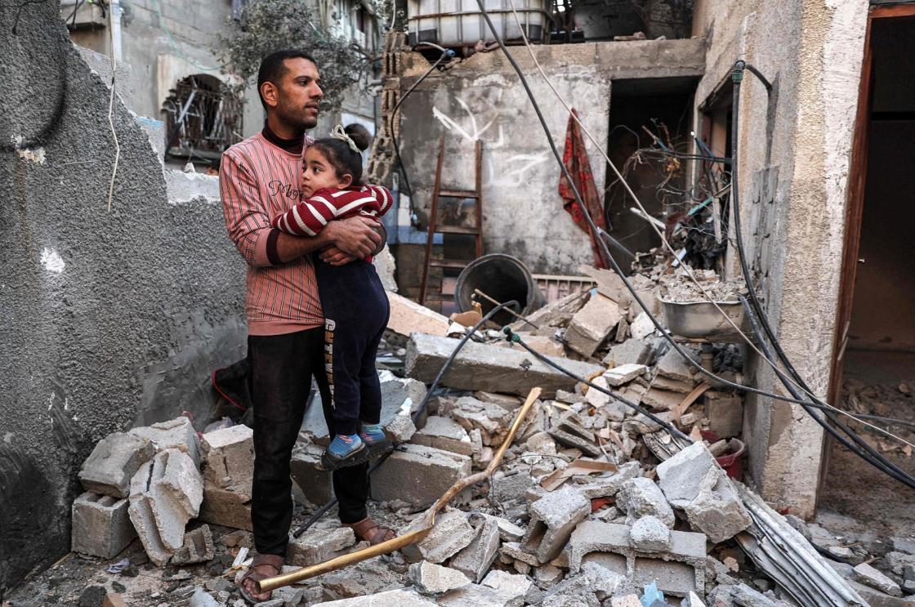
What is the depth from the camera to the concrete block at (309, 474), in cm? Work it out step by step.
Edge pixels: (295, 449), (327, 503)
Real size parallel to the image plane ≈ 33.3 cm
Size in pixels = √((327 - 295)² + (503 - 449)²) = 63 px
Focal length ≈ 680 px
Distance = focal length · real size / size in pixels = 680 · 33.3 / 63 = 359.4 cm
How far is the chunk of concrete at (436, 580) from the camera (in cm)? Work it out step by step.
Edge pixels: (410, 566), (471, 584)
Real size parallel to the image plane ≈ 25.1 cm
Size in pixels = √((471 - 410)² + (584 - 566)²) = 64 px
Distance = focal length · real size / size in pixels = 680 · 25.1 / 64 = 266.7 cm
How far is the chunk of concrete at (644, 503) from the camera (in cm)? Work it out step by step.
Edge pixels: (616, 505), (670, 505)
Real size parallel to the image plane ≈ 25.4 cm
Size in pixels = 670 - 616 = 54 px
Distance = focal length · real size / size in pixels = 680 · 25.4 / 54 = 319.9 cm
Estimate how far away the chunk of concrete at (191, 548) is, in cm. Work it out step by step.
Edge pixels: (171, 557), (214, 557)
Real size parallel to the image plane ≈ 19.3 cm
Size in pixels = 214 - 171 = 43 px
Distance = focal length · real size / size in pixels = 680 · 19.3 / 43 = 305.2 cm
